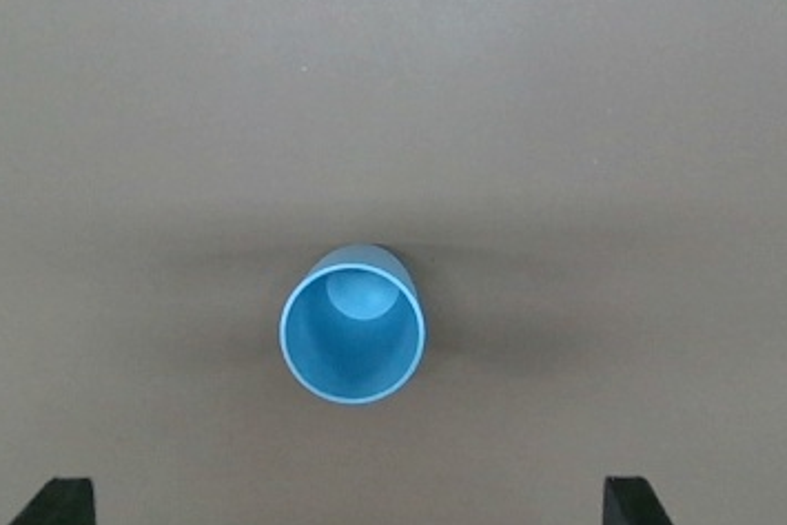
the blue cup @ (351,322) side relative to gripper (left/right):
left
the blue cup @ (351,322) camera distance:
56.2 centimeters
